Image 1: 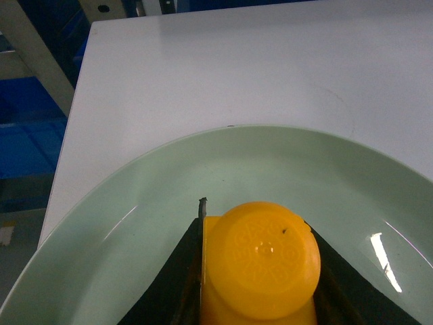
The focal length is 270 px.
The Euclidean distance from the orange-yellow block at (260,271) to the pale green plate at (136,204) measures 77 millimeters.
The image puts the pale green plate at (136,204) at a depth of 125 millimeters.
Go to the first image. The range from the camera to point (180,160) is 130 millimeters.
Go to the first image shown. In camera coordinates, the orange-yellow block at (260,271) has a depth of 66 millimeters.
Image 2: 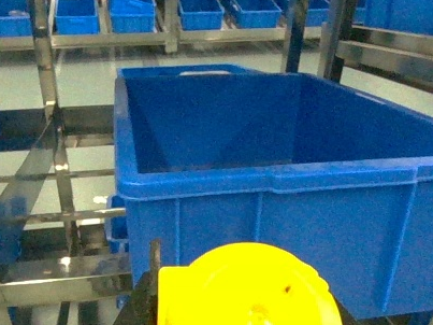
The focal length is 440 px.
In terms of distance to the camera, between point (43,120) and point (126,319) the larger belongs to point (43,120).
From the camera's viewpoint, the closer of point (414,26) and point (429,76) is point (429,76).
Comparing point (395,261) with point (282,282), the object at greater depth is point (395,261).
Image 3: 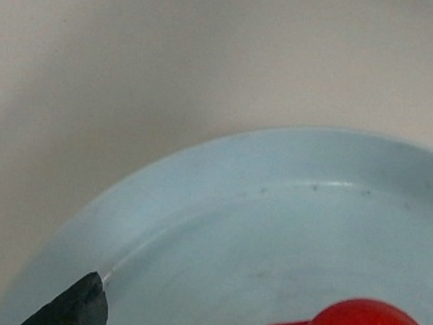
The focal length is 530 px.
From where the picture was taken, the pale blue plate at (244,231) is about 164 millimeters away.
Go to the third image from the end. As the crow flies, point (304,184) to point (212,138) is 49 millimeters.
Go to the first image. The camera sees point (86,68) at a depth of 196 millimeters.
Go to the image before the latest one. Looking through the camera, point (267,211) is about 354 millimeters away.
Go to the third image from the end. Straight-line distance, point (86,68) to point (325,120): 170 millimeters.
